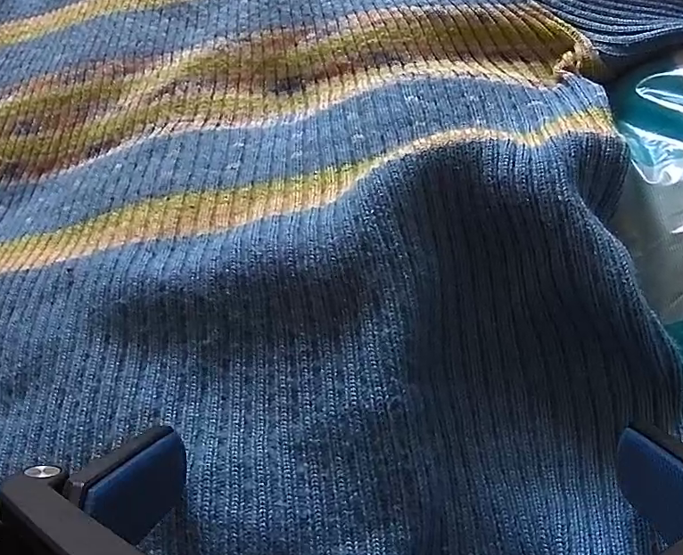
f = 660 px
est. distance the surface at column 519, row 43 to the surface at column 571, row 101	2.0 inches
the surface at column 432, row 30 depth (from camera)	10.2 inches
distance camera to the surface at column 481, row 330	6.6 inches
